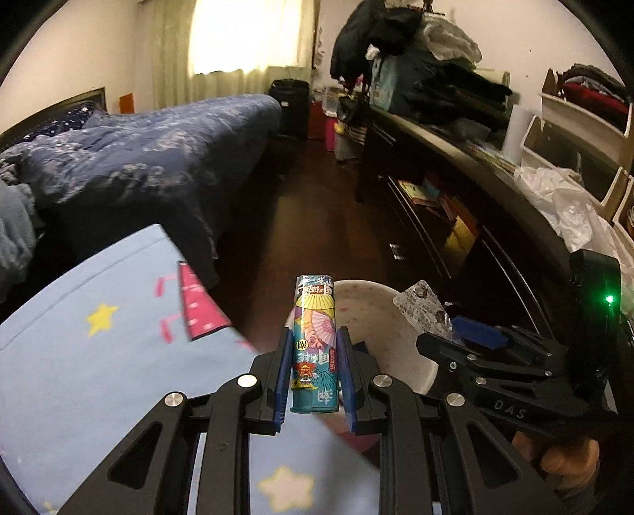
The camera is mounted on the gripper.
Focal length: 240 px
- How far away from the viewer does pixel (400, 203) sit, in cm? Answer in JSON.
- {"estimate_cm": 80.2}
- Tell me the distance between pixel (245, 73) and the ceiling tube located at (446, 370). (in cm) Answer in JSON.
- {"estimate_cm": null}
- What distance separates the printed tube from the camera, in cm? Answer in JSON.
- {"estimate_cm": 10.9}
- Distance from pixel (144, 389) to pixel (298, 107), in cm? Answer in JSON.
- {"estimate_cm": 278.7}
